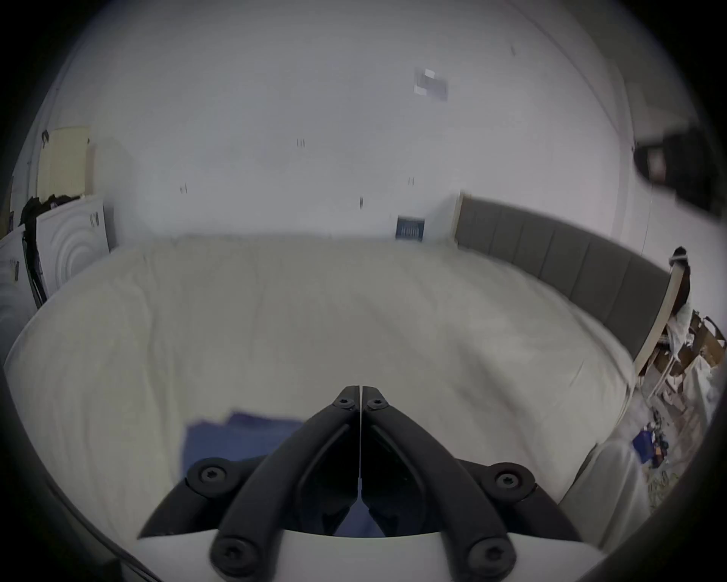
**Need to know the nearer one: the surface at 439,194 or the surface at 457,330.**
the surface at 457,330

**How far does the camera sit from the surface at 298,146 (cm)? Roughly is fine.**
roughly 87 centimeters

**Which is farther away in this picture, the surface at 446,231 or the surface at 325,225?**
the surface at 446,231

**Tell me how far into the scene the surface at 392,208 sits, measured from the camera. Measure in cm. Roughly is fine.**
roughly 113 centimeters

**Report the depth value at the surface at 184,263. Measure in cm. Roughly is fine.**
roughly 54 centimeters

